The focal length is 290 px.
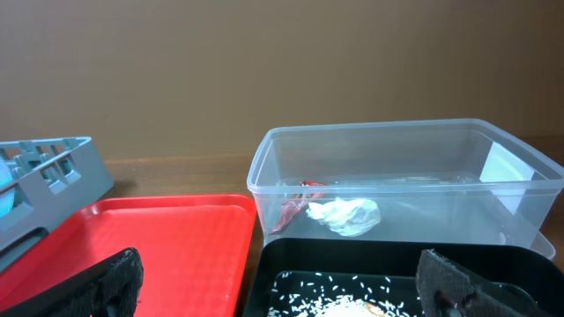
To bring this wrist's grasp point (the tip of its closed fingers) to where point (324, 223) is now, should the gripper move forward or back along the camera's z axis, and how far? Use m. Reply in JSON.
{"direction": "forward", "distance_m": 0.217}

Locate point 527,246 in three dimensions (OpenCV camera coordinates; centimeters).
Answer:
(26.4, 9.4, 30.1)

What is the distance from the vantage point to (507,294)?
64mm

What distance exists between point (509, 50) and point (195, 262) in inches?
24.71

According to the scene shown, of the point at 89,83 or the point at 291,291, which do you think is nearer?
the point at 291,291

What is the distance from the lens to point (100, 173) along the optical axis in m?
0.528

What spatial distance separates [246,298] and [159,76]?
47.0 centimetres

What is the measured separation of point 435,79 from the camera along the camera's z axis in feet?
1.776

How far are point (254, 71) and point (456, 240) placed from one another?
43.6 centimetres

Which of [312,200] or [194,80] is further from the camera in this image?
[194,80]

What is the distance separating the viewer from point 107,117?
63.2 centimetres

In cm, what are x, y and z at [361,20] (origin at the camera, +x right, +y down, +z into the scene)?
(14.7, -24.4, 50.6)

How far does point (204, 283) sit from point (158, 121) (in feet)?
1.371

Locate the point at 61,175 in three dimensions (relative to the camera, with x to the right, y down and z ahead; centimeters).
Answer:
(-34.8, 2.9, 45.2)

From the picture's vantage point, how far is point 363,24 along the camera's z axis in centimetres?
50.8

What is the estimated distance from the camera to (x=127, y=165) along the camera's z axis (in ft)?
2.093

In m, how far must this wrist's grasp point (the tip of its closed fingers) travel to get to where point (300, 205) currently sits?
0.205

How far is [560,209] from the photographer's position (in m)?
0.375

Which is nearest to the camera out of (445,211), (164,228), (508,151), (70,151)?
(445,211)

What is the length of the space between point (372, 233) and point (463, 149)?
0.228m

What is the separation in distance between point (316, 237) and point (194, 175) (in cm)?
32.3

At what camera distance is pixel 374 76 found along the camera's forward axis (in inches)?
21.55

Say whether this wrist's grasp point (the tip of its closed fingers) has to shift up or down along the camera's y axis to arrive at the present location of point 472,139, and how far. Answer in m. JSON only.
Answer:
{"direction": "up", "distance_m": 0.061}

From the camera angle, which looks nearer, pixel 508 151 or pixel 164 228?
pixel 508 151

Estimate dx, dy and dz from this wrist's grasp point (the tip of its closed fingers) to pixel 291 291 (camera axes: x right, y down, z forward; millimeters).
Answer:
(13, 106, 206)

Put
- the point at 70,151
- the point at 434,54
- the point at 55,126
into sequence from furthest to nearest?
the point at 55,126, the point at 434,54, the point at 70,151

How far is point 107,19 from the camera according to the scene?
537 millimetres
